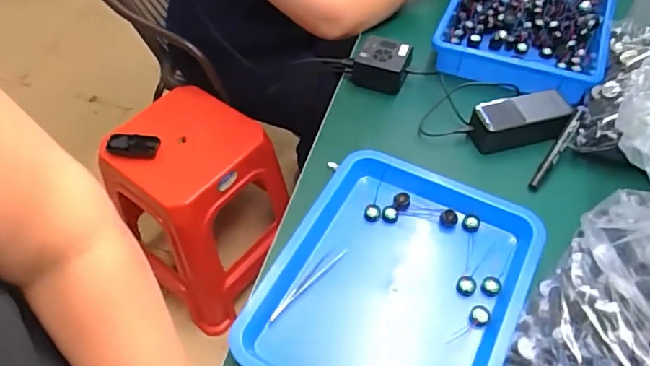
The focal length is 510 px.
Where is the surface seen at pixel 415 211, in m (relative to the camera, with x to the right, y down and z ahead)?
(0.115, 0.037, 0.658)

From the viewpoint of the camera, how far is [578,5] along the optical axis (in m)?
0.887

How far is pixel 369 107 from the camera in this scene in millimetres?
820

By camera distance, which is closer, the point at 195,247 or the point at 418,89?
the point at 418,89

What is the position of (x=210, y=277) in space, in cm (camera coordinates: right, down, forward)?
(-27.5, 22.7, 120.6)

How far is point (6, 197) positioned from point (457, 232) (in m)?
0.516

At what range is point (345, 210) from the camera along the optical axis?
2.171ft

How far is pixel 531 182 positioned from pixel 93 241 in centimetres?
57.3

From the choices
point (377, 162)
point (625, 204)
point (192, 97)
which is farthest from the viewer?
point (192, 97)

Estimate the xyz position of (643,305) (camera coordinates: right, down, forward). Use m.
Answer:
(0.295, 0.114, 0.488)

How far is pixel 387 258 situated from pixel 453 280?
8.0cm

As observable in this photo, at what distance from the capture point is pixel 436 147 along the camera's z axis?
735 mm

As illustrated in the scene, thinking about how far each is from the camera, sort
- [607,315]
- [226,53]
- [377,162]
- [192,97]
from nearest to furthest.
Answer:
[607,315] < [377,162] < [226,53] < [192,97]

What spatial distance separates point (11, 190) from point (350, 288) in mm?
424

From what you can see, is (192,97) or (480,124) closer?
(480,124)

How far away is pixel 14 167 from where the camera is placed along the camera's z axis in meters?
0.241

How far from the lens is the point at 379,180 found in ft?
2.232

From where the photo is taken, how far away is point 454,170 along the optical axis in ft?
2.361

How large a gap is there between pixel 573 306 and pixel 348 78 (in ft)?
1.588

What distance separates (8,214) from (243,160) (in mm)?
877

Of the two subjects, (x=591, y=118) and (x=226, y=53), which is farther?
(x=226, y=53)

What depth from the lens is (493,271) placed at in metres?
0.597

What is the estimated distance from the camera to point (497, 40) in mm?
877
